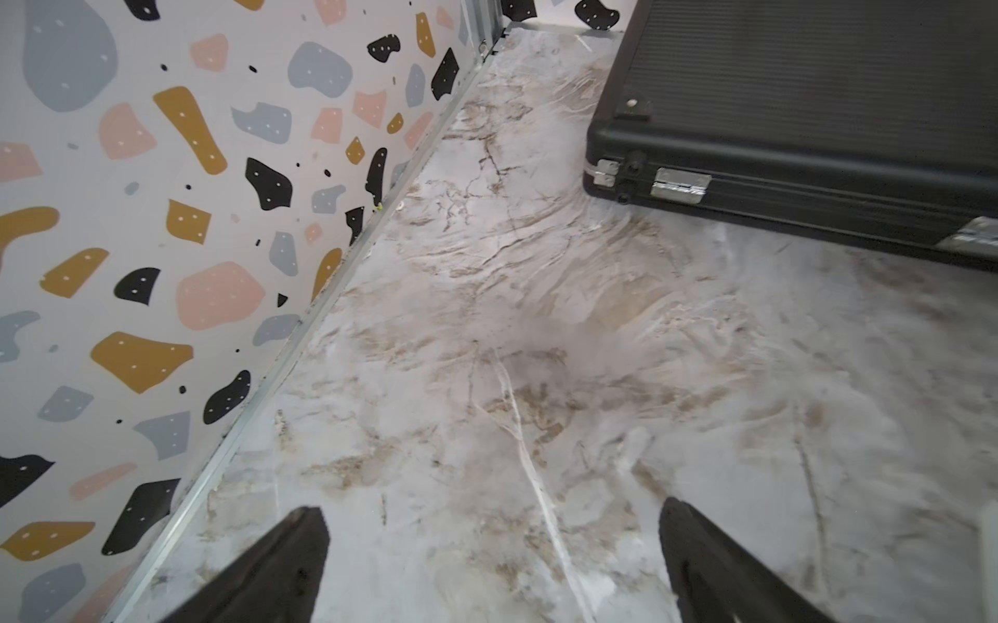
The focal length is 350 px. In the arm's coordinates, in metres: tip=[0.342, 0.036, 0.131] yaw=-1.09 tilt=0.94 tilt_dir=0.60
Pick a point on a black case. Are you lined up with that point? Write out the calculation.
Black case: at (809, 118)
Where the gripper would land if it went straight down: (527, 513)
Offset right in the image: about 0.180 m
Offset up in the image: about 0.196 m
Image right, in the arm's axes = (cos(yaw), sin(yaw)) = (cos(-1.09), sin(-1.09)) = (0.462, -0.887)
Image up, in the arm's axes = (-sin(yaw), cos(yaw)) = (0.887, 0.462)
Move = offset right * image right + offset up * image up = 0.180 * (0.462, -0.887) + 0.196 * (0.887, 0.462) = (0.257, -0.069) m
New position = tip + move = (0.342, 0.036) + (0.257, -0.069) = (0.599, -0.033) m
Distance to move = sqrt(0.257^2 + (-0.069)^2) = 0.266 m
Lined up (within 0.02 m)? 0.266 >= 0.02, so no
